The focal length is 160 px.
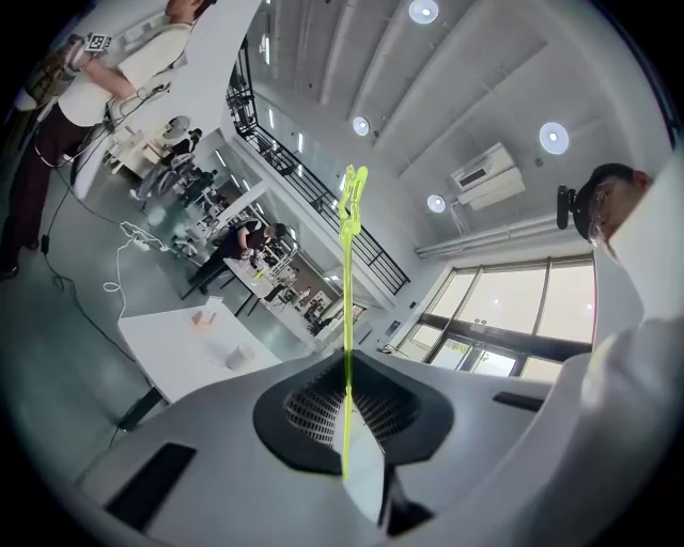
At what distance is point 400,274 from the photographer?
17.272 feet

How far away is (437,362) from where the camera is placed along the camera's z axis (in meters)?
2.599

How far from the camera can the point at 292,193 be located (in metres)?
4.230

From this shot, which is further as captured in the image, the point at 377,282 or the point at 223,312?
the point at 377,282

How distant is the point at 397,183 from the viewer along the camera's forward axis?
5.387 meters

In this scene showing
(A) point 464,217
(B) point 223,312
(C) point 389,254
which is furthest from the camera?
(C) point 389,254

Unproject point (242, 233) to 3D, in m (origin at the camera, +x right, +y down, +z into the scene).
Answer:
(-1.347, -0.511, 1.868)

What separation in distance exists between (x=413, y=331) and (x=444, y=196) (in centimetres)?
419.3

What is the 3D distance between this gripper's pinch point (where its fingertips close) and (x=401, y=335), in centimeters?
419.1

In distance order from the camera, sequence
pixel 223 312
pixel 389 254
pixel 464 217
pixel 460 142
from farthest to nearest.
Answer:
1. pixel 389 254
2. pixel 464 217
3. pixel 460 142
4. pixel 223 312

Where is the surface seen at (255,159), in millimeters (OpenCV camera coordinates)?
(-2753, -3483, 4005)

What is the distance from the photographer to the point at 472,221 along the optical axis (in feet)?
12.845

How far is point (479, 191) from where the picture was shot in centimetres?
295.1

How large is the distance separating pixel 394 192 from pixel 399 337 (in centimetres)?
484.3

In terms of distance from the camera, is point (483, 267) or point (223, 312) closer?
point (223, 312)

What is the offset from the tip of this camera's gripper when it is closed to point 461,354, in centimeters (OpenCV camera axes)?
(206.0, 141.2, 223.5)

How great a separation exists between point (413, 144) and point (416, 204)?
208.6cm

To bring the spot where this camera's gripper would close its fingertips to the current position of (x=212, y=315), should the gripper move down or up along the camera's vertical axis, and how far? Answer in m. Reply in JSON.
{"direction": "down", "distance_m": 0.146}

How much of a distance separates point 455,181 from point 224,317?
4659 millimetres

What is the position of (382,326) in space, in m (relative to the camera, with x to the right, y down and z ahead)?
(1.048, 1.546, 4.427)

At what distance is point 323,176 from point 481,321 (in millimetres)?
8432

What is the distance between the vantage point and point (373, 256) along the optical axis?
508.1 cm

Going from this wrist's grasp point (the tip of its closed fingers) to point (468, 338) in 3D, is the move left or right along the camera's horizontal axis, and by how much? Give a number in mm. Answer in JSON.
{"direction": "right", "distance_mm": 2244}

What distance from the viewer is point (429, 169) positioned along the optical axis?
4.146 meters

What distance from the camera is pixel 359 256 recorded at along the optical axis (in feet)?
15.296

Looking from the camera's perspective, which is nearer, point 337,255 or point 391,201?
point 337,255

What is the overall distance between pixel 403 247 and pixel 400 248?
0.140 m
